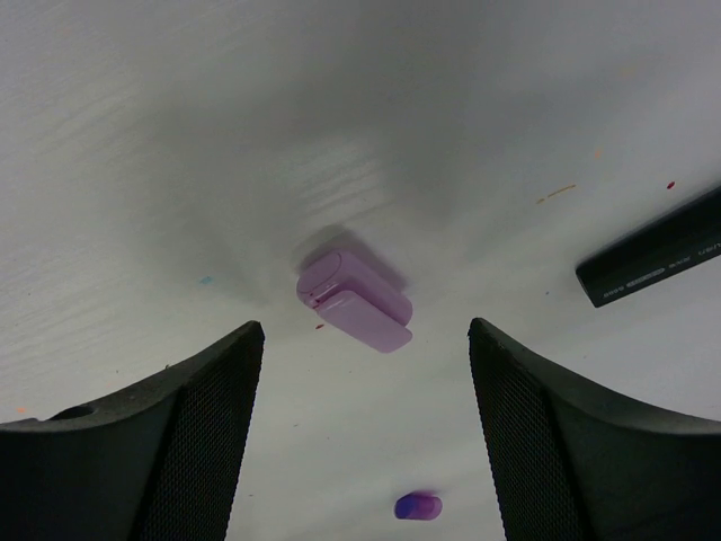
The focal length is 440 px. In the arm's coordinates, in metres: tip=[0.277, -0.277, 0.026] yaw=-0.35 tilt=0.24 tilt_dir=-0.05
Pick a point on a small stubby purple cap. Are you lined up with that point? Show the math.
Small stubby purple cap: pixel (414, 506)
Going straight down, the gripper lands at: (360, 323)
Error right in the image: about 0.041 m
Error up in the image: about -0.258 m
Image right, in the arm's axes = (cos(yaw), sin(yaw)) = (cos(-0.35), sin(-0.35)) = (0.939, -0.343)
Image up, in the arm's axes = (-sin(yaw), cos(yaw)) = (0.343, 0.939)
Move = error right * image right + error up * image up = 0.041 * (0.939, -0.343) + (-0.258) * (0.343, 0.939) = (-0.050, -0.256) m
Target = tip + move = (0.277, -0.277) + (-0.050, -0.256) = (0.227, -0.533) m
Distance to move = sqrt((-0.050)^2 + (-0.256)^2) = 0.261 m
Lined up (within 0.02 m)? 0.261 >= 0.02, so no
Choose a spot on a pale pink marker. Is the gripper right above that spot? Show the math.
Pale pink marker: pixel (339, 286)
Going straight down, the gripper lands at: (360, 323)
Error right in the image: about -0.007 m
Error up in the image: about 0.018 m
Image right, in the arm's axes = (cos(yaw), sin(yaw)) = (cos(-0.35), sin(-0.35)) = (0.939, -0.343)
Image up, in the arm's axes = (-sin(yaw), cos(yaw)) = (0.343, 0.939)
Move = error right * image right + error up * image up = -0.007 * (0.939, -0.343) + 0.018 * (0.343, 0.939) = (0.000, 0.019) m
Target = tip + move = (0.277, -0.277) + (0.000, 0.019) = (0.277, -0.258) m
Distance to move = sqrt(0.000^2 + 0.019^2) = 0.019 m
Lined up (within 0.02 m)? 0.019 < 0.02, so yes
